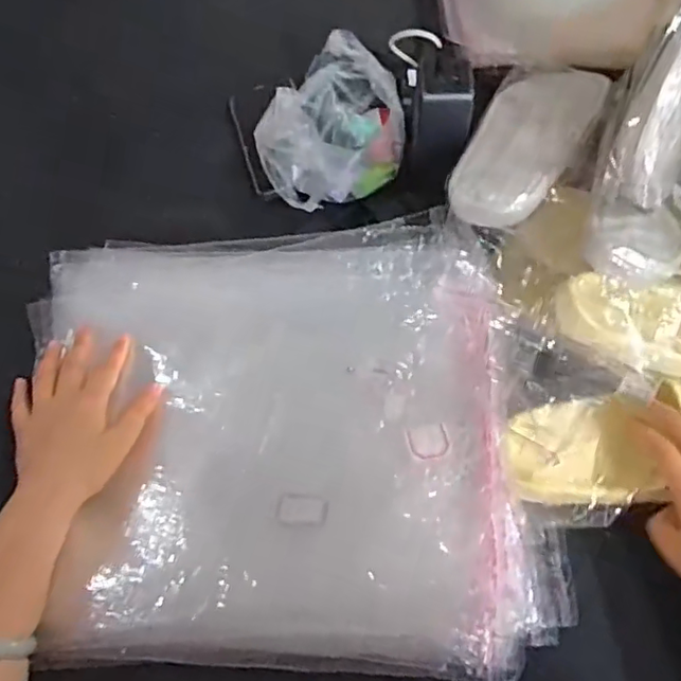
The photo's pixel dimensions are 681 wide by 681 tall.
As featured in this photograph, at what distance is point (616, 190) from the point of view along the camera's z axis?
0.458m

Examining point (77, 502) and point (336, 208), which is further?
point (336, 208)

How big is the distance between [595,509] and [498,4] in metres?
0.625

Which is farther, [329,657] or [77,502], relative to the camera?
[77,502]

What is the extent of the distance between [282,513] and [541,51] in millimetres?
602

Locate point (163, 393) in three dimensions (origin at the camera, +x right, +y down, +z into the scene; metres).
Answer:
(-0.150, 0.046, 0.533)

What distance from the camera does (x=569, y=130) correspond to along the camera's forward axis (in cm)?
55.5

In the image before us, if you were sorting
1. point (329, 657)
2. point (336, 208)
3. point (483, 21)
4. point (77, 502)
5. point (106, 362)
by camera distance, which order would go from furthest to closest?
point (483, 21) > point (336, 208) > point (106, 362) > point (77, 502) > point (329, 657)

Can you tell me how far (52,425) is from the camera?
0.489 meters

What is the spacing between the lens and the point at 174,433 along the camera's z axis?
0.507 m

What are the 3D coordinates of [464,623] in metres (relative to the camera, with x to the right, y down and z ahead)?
(0.085, 0.194, 0.411)

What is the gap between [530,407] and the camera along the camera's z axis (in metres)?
0.478

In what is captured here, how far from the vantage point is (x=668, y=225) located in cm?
48.9

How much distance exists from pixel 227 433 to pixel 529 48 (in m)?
0.567

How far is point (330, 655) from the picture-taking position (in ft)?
1.381

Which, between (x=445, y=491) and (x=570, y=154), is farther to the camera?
(x=570, y=154)

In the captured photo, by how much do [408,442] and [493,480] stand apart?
2.80 inches

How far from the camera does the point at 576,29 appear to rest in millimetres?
730

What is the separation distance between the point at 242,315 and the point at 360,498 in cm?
19.1

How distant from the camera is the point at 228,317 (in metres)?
0.543

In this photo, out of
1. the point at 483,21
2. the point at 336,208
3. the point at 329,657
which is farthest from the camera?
the point at 483,21

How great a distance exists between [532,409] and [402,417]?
0.102 meters

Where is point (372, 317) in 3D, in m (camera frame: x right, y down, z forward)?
(0.028, -0.019, 0.525)
